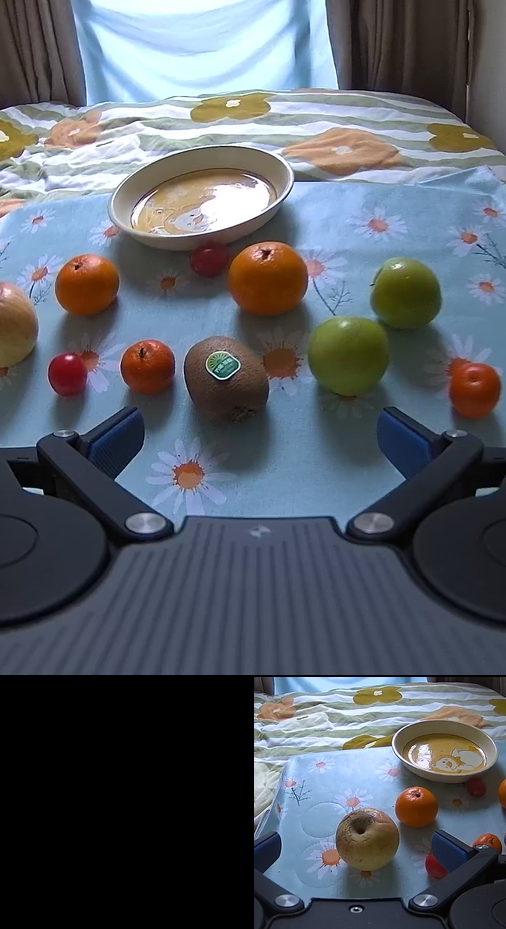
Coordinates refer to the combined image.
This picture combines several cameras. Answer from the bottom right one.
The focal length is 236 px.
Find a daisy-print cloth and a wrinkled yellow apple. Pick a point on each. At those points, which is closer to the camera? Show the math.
Daisy-print cloth: pixel (322, 795), depth ≈ 39.1 cm
Wrinkled yellow apple: pixel (367, 839), depth ≈ 23.8 cm
Depths: 23.8 < 39.1
Answer: wrinkled yellow apple
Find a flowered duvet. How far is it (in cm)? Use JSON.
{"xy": [266, 732], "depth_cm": 108.2}
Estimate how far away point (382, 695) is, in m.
1.20
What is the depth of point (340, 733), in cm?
97.7
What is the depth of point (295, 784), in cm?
42.5
